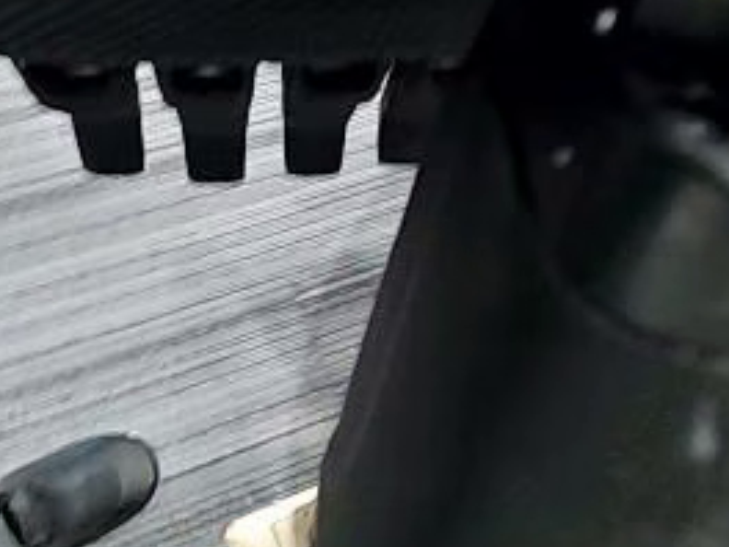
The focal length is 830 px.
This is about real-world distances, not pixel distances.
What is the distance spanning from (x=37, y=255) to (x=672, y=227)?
1.963ft

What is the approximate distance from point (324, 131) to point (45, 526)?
0.452m

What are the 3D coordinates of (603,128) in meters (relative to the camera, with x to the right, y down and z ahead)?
(0.013, -0.008, 0.049)

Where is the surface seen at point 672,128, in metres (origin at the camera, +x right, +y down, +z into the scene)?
(0.016, -0.008, 0.047)

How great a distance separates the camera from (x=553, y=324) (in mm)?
52

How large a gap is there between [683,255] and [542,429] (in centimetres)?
1.4

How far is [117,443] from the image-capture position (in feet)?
1.860

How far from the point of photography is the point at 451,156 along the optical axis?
0.057 m

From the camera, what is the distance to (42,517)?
0.513 metres

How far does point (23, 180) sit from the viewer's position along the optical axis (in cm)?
59.9

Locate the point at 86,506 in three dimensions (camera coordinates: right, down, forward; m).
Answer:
(-0.184, 0.155, 0.533)

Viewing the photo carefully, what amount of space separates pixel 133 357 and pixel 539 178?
574 mm

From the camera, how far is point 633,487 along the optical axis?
0.055m

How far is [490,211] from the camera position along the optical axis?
0.176ft

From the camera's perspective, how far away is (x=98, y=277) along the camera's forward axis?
23.55 inches

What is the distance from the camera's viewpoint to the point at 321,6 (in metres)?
0.070

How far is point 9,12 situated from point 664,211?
54 millimetres
